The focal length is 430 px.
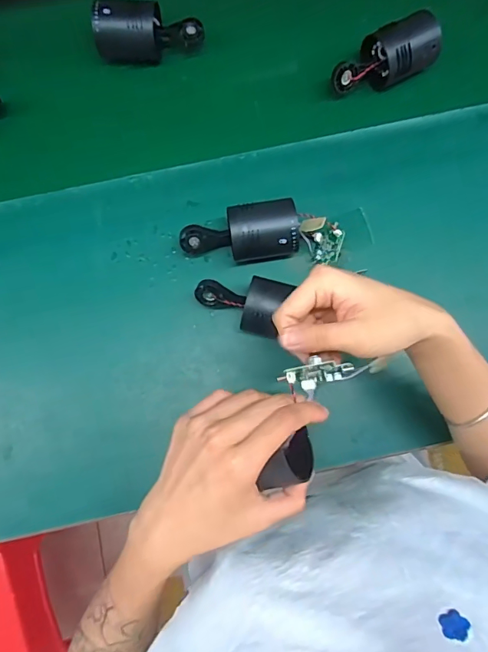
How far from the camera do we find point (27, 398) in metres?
0.436

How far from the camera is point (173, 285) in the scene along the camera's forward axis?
1.484 ft

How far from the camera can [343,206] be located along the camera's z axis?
0.495 m

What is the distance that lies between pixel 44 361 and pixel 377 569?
1.178 ft

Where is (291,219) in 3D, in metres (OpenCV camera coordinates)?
(0.045, -0.102, 0.412)

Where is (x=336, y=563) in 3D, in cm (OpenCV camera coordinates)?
(5.6, 14.4, 26.5)

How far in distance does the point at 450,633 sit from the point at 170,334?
32.7 cm

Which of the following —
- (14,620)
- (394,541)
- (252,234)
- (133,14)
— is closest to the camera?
(394,541)

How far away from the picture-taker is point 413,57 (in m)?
0.463

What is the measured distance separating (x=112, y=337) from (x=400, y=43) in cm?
43.0

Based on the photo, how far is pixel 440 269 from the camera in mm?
486

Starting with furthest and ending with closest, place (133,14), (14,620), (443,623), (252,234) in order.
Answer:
1. (14,620)
2. (133,14)
3. (252,234)
4. (443,623)

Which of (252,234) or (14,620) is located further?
(14,620)

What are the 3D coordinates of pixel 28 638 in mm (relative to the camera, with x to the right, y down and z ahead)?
(-327, 472, 651)

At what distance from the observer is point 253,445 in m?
0.260

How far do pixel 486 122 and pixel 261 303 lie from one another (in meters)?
0.348

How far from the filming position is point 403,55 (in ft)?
1.501

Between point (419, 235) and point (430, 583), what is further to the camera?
point (419, 235)

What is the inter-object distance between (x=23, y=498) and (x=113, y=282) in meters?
0.227

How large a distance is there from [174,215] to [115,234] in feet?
0.223

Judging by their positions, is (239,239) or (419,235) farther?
(419,235)

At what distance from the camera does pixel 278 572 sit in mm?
275

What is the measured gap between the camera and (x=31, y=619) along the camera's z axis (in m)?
0.674
